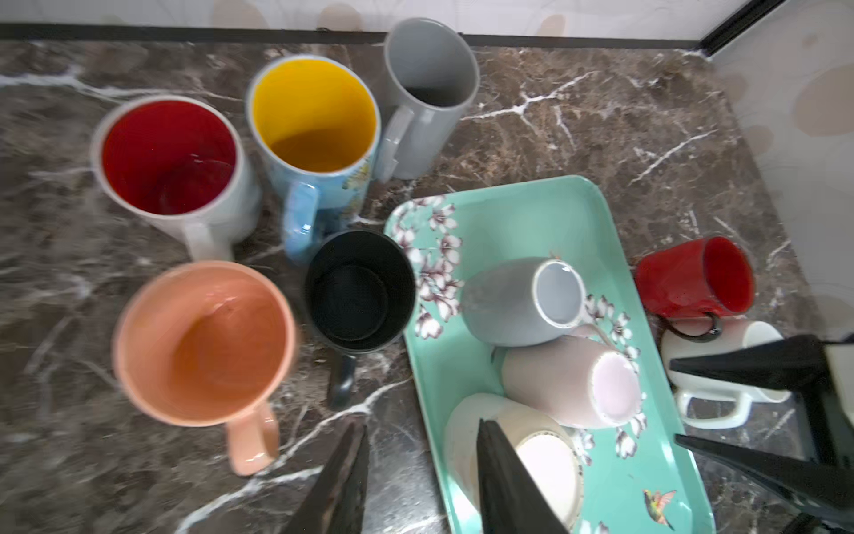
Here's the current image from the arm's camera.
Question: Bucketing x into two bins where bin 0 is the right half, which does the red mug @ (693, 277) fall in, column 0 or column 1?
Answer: column 0

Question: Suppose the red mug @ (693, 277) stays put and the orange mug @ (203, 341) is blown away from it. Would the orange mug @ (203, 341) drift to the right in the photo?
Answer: no

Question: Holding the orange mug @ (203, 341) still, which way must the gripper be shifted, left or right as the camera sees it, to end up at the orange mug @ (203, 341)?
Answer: left

